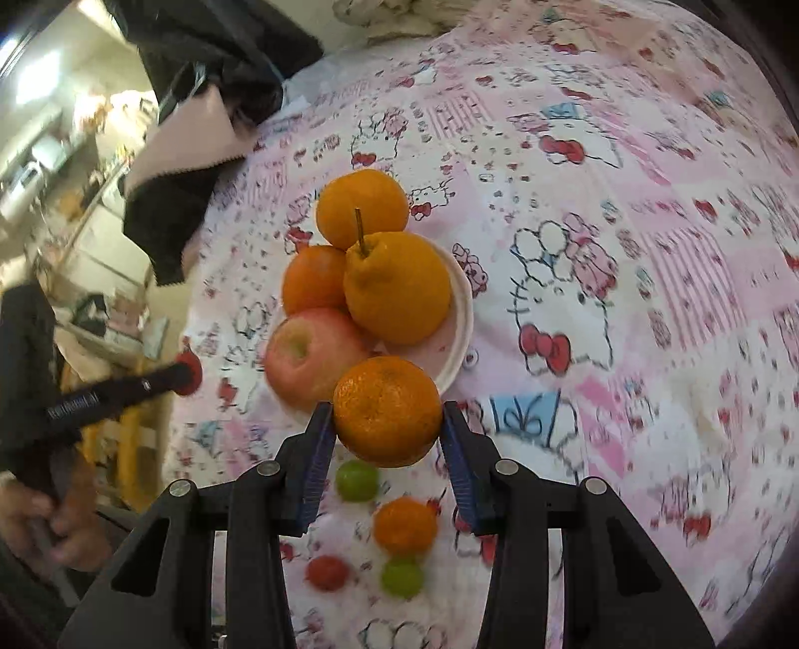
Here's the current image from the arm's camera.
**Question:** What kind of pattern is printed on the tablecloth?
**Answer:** It has a pink and white cartoon print with white cats wearing red bows.

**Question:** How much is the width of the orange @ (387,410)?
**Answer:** 3.9 cm

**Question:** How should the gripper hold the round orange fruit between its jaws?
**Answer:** It should hold the fruit gently but securely so that it doesn't get squashed or slip out.

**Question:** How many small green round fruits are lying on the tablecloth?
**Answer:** There are two small green round fruits.

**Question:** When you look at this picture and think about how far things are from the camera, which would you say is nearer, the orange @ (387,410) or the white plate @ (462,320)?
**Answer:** the orange

